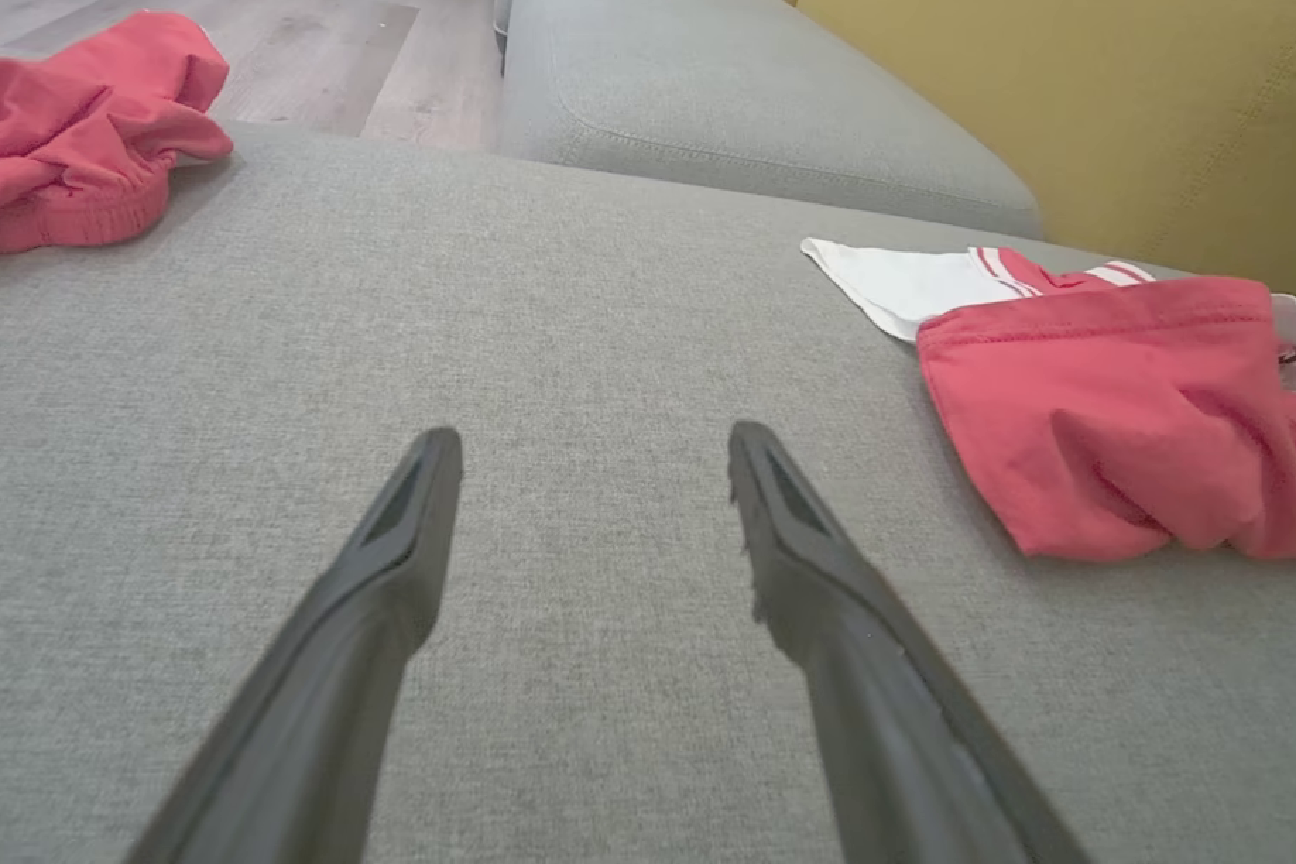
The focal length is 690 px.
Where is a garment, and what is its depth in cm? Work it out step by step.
Pixel: (1128, 412)
Edges: (1190, 546), (1225, 277)
Span in pixels = √((1225 - 1190)² + (546 - 277)²) = 271 px
Real span ≈ 9.3 cm
Depth = focal length × real span / span in pixels = 690 × 9.3 / 271 = 23.7 cm
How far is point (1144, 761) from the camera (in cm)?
18.8
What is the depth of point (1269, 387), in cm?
21.9
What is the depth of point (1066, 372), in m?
0.241
